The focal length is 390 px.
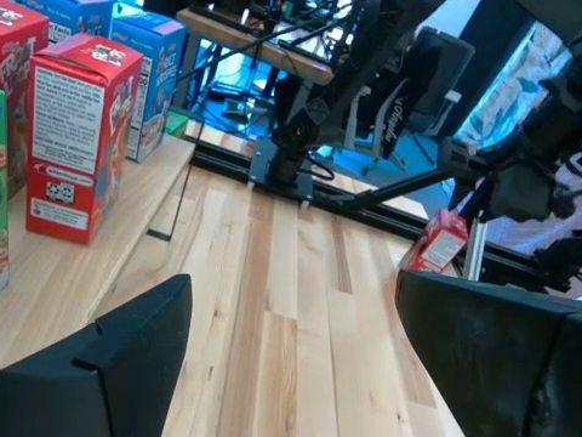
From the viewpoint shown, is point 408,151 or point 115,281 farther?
point 408,151

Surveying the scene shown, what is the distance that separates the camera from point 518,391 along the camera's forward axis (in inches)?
2.63

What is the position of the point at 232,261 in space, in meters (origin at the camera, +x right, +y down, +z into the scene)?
(-0.084, 0.061, 0.547)

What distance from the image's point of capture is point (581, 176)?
1.566 ft

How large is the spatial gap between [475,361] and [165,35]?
33.1cm

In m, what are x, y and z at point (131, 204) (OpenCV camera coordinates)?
(-0.135, -0.012, 0.321)

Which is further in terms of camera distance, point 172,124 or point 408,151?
point 408,151

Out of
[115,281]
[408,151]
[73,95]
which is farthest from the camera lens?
[408,151]

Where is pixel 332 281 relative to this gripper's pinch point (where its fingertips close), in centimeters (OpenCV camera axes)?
(6.1, 7.4, 48.9)

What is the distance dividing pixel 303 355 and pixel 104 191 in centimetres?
30.3

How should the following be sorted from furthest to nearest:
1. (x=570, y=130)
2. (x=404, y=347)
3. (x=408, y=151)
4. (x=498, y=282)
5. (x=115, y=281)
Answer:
1. (x=408, y=151)
2. (x=498, y=282)
3. (x=404, y=347)
4. (x=570, y=130)
5. (x=115, y=281)

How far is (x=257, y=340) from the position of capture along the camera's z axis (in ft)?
1.48

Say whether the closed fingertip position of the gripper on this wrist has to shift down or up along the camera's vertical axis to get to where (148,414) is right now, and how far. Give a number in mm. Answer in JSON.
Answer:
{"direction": "down", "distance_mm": 18}

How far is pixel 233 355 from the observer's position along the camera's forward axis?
421mm

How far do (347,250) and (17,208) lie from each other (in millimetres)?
513

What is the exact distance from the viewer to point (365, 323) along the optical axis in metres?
0.55

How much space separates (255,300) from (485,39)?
14.088ft

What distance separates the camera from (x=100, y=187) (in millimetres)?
246

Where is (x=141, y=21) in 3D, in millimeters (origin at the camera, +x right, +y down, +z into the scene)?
(-126, -166, 319)

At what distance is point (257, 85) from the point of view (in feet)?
10.76

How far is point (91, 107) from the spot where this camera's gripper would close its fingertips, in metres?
0.17

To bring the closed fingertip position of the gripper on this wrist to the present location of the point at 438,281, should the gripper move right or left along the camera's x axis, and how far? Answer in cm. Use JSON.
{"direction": "right", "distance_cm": 3.2}

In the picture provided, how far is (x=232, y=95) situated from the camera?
3.09 m

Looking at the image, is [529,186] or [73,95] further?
[529,186]

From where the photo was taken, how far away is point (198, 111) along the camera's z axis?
2784 mm

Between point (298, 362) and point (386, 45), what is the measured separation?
45.0cm

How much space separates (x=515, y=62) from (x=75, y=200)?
443.4cm
